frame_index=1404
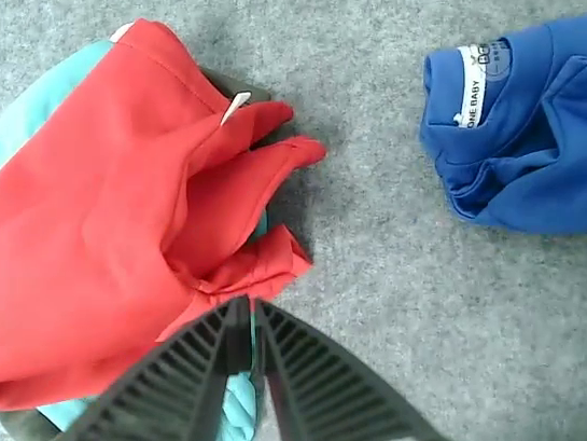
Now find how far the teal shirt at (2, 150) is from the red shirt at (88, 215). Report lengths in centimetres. Estimated: 13.6 centimetres.
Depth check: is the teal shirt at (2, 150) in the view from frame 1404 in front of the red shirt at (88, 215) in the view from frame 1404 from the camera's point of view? Nope
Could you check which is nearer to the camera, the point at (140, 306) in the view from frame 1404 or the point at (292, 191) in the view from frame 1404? That's the point at (140, 306) in the view from frame 1404.
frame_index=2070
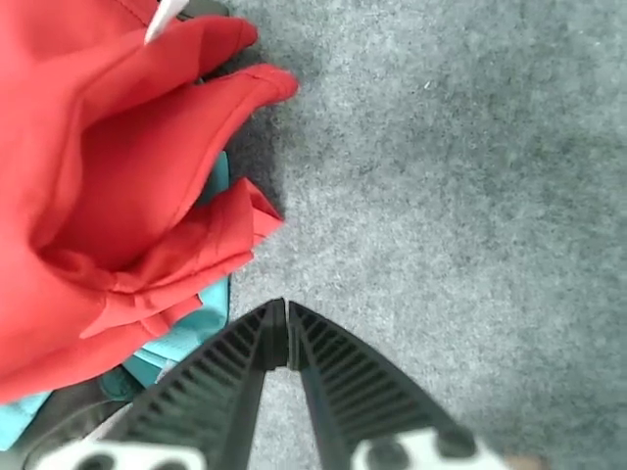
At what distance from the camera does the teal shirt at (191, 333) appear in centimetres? Estimated at 21.9 centimetres.
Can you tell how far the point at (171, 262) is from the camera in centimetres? That's 13.1 centimetres.
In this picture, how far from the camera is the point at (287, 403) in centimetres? That's 23.8 centimetres.
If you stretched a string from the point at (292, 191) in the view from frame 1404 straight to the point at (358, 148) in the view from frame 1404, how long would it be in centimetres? Somewhere around 4.7 centimetres.
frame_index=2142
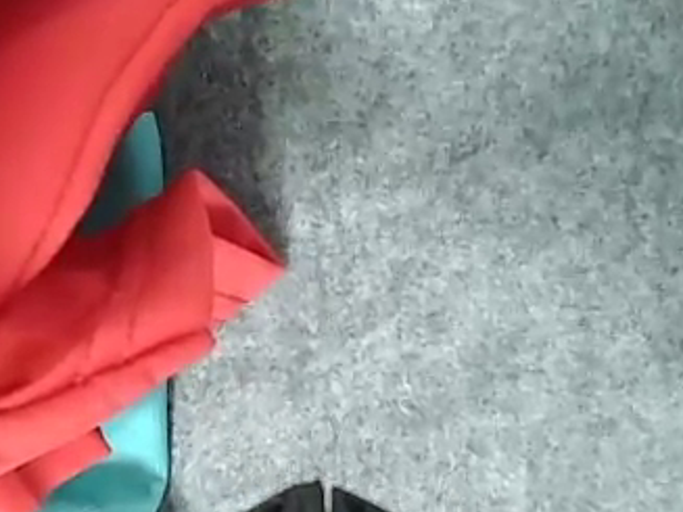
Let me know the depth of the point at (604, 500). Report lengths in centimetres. I'd estimate 21.4 centimetres.
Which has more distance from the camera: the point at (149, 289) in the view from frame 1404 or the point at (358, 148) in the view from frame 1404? The point at (358, 148) in the view from frame 1404 is deeper.
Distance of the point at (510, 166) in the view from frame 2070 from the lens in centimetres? 20.9 centimetres.
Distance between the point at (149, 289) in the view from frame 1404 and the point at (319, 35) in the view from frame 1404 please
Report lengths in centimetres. They're about 20.4 centimetres apart.
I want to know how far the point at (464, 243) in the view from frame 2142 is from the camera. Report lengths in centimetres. Somewhere near 21.7 centimetres.
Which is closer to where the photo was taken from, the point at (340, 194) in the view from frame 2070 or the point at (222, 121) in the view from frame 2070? It looks like the point at (222, 121) in the view from frame 2070 is nearer.
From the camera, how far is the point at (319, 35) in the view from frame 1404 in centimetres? I'd say 30.1 centimetres.
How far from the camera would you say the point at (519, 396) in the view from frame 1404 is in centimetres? The camera is 25.9 centimetres from the point at (519, 396) in the view from frame 1404.
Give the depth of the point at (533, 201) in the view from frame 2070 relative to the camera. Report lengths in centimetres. Looks like 20.9 centimetres.
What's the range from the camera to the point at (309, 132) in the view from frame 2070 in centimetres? It's roughly 22.1 centimetres from the lens.
